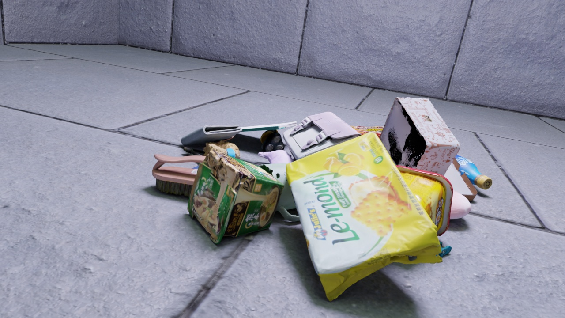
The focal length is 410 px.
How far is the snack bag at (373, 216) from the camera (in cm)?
57.8
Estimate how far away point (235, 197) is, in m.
0.584
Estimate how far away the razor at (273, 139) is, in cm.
108.6
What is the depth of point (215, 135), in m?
0.950
